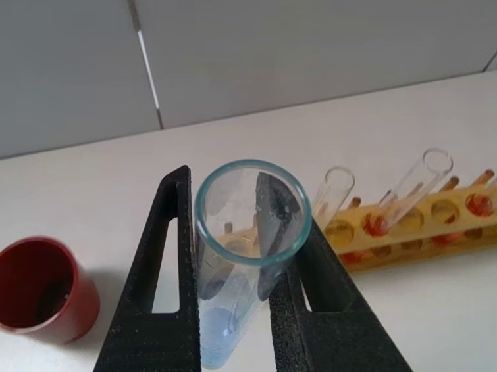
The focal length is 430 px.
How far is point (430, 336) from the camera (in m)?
0.39
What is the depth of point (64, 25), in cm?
37.3
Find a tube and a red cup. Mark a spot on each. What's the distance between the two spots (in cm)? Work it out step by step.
Tube: pixel (433, 167), depth ≈ 25.5 cm
Red cup: pixel (38, 290), depth ≈ 42.6 cm
Gap across the image ≈ 32.0 cm
Depth gap = 42.6 - 25.5 = 17.1 cm
Distance = √(gap across the image² + depth gap²) = √(32.0² + 17.1²) = 36.3 cm
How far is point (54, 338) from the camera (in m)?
0.37
